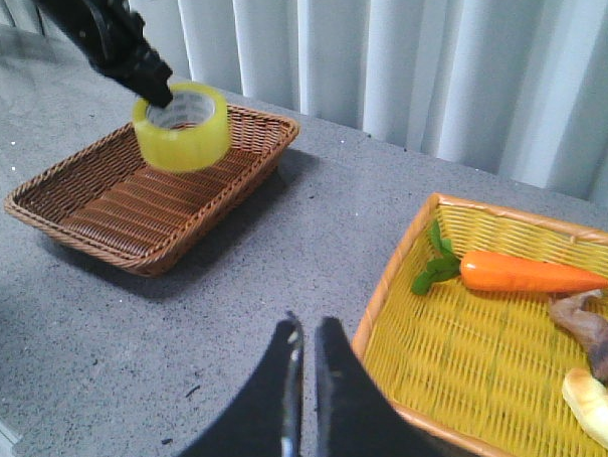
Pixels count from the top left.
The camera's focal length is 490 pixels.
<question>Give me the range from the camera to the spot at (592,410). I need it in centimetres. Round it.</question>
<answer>40 cm from the camera.</answer>
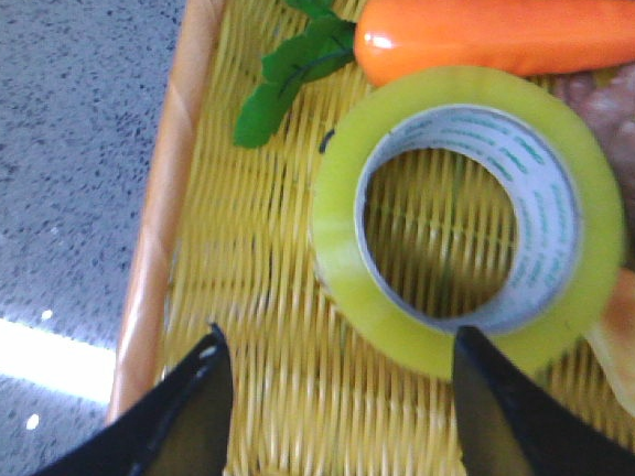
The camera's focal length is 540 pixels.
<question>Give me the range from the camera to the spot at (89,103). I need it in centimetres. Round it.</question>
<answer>25 cm from the camera.</answer>
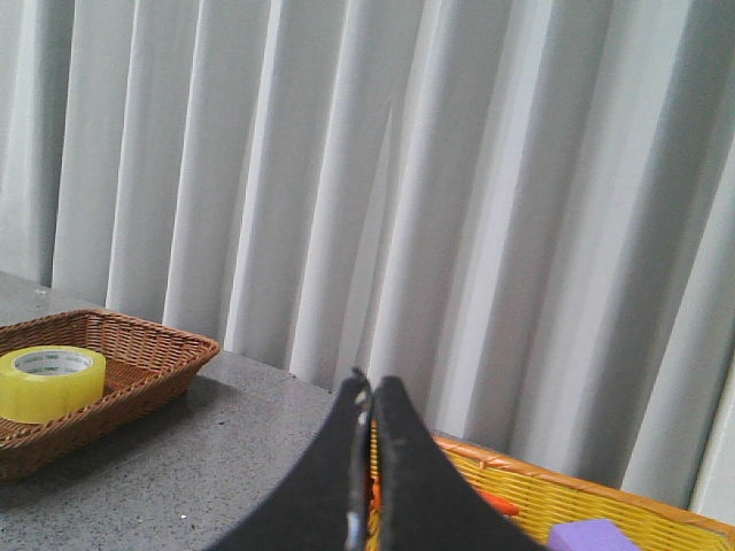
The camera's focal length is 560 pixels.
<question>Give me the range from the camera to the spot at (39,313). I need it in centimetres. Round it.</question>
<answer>94 cm from the camera.</answer>
